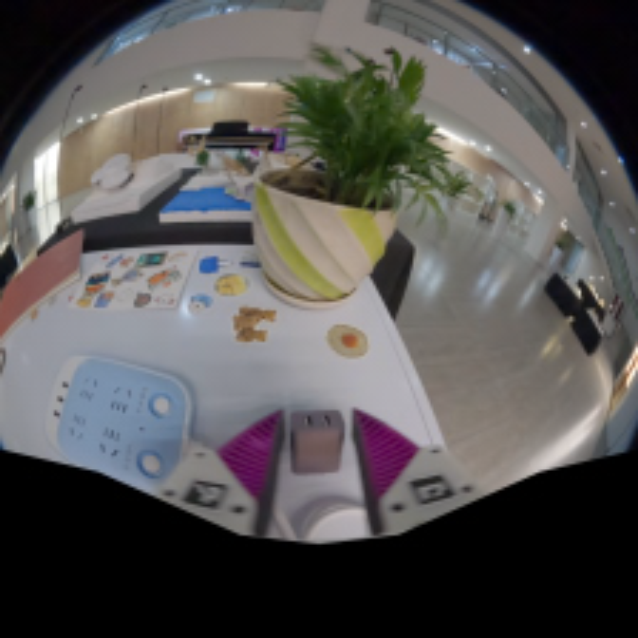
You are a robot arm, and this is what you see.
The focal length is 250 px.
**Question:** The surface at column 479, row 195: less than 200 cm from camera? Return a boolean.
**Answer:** False

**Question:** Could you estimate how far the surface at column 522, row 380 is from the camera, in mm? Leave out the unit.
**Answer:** 1421

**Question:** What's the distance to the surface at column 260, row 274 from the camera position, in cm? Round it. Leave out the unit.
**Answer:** 37

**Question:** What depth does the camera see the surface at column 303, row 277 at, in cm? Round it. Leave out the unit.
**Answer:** 27

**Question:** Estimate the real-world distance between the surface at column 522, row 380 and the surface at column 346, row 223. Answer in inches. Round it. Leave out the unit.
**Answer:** 82

